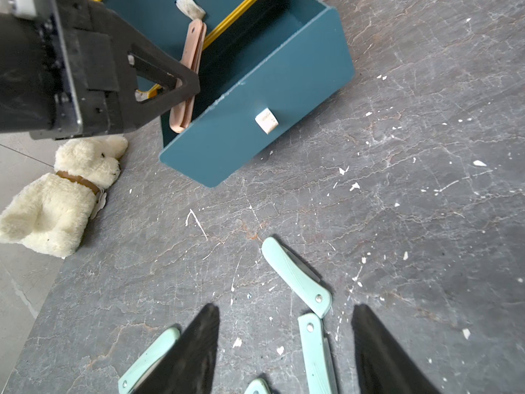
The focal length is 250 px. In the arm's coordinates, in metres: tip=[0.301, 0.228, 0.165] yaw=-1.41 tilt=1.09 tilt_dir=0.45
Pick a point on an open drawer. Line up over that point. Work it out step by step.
Open drawer: at (293, 76)
Spot straight below the gripper: (376, 329)
Gap right in the picture ≈ -0.020 m
Gap up in the picture ≈ 0.185 m
Picture right, in the arm's axes = (cos(yaw), sin(yaw)) = (cos(-1.41), sin(-1.41)) = (0.160, -0.987)
Picture up, in the arm's axes = (-sin(yaw), cos(yaw)) = (0.987, 0.160)
Move = gap right × picture right + gap up × picture up = -0.020 × (0.160, -0.987) + 0.185 × (0.987, 0.160) = (0.179, 0.049) m
Goal = tip + move = (0.301, 0.228) + (0.179, 0.049) = (0.480, 0.277) m
Length of the move = √(0.179² + 0.049²) = 0.186 m
Already lined up (within 0.02 m)? 0.186 ≥ 0.02, so no
